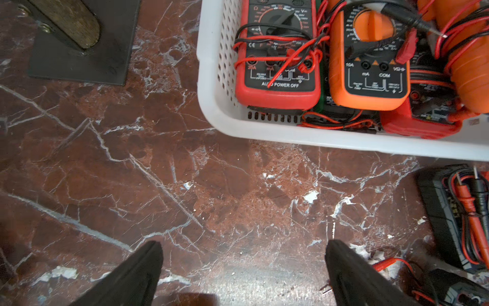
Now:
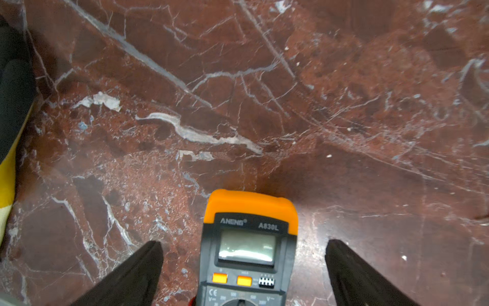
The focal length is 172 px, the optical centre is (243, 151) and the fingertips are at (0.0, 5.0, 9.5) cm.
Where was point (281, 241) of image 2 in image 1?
out of view
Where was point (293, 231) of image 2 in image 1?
out of view
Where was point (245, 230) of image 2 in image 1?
out of view
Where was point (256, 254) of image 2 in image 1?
out of view
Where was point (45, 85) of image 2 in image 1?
[4, 271]
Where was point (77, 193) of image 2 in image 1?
out of view
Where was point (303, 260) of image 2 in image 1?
out of view
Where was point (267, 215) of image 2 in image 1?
out of view
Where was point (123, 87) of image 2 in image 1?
[79, 258]
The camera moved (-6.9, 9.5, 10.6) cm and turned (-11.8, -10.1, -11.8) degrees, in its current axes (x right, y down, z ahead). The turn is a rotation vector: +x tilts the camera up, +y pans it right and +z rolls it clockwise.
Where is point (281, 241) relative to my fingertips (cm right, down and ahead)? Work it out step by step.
Same point in image 1: out of view, so can't triangulate
Depth by eye ~ 12.0 cm
Right of the camera ~ 2.7 cm
Down from the camera ~ 5.9 cm
Offset = (right, down, depth) - fingertips = (2.7, 5.9, 12.0) - (0.0, 5.0, 9.5) = (2.7, 0.9, 2.5) cm
Between the fingers? no
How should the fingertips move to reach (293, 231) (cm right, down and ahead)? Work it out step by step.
Same point in image 1: out of view, so can't triangulate
Depth by eye ~ 12.1 cm
Right of the camera ~ 3.5 cm
Down from the camera ~ 5.2 cm
Offset = (right, down, depth) - fingertips = (3.5, 5.2, 12.1) - (0.0, 5.0, 9.5) = (3.5, 0.2, 2.6) cm
Between the fingers? no
